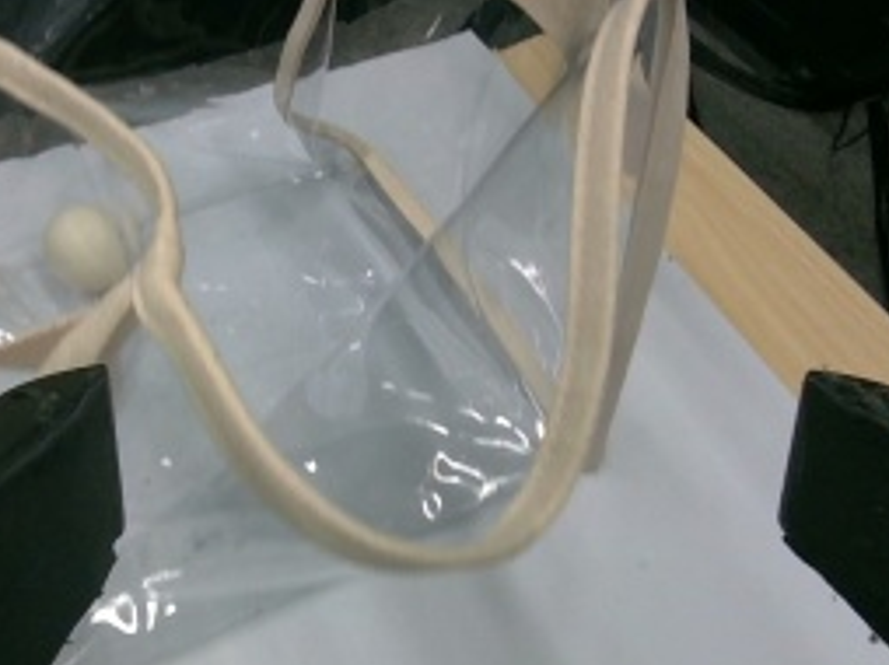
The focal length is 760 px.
- After mirroring the image left-to-right, is the cream-white ball on the left or right side?
- right
- Does a rightward nudge carry the cream-white ball toward the centre or away from the centre of the image?
- toward the centre
